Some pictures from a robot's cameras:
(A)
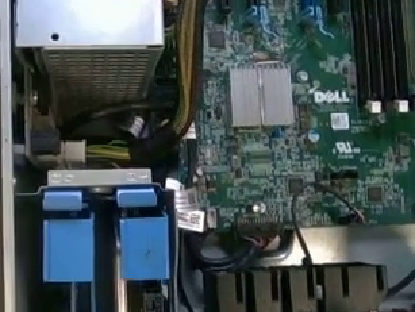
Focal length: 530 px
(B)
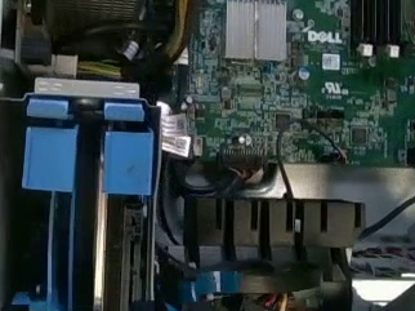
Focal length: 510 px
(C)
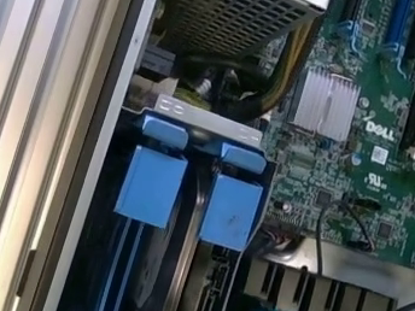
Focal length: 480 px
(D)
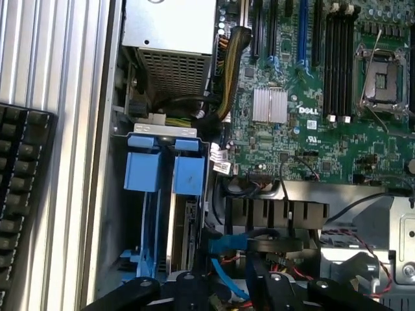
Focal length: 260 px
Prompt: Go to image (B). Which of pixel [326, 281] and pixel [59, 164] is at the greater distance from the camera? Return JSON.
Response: {"estimate": "pixel [326, 281]"}

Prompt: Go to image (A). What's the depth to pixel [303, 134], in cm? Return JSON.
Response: {"estimate_cm": 38.7}

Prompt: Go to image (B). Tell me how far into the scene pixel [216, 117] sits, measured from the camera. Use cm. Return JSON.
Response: {"estimate_cm": 35.8}

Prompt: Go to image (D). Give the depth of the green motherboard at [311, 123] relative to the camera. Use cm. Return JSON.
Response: {"estimate_cm": 32.8}

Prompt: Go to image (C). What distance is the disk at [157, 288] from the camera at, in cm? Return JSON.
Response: {"estimate_cm": 18.9}

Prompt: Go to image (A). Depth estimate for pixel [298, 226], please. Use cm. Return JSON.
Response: {"estimate_cm": 35.6}

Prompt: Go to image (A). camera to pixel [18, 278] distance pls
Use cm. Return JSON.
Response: {"estimate_cm": 20.0}

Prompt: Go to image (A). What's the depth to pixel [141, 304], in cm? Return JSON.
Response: {"estimate_cm": 22.4}

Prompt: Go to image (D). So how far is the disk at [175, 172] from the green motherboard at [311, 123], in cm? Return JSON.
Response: {"estimate_cm": 22.5}

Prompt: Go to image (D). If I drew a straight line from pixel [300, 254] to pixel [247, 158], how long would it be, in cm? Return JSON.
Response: {"estimate_cm": 12.8}

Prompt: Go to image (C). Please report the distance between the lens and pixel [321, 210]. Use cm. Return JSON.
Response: {"estimate_cm": 33.1}

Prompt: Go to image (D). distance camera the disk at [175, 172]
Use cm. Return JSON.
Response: {"estimate_cm": 17.6}

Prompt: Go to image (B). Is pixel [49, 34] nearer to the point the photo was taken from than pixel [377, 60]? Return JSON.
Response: {"estimate": true}

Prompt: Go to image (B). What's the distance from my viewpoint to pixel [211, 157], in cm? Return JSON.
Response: {"estimate_cm": 35.7}

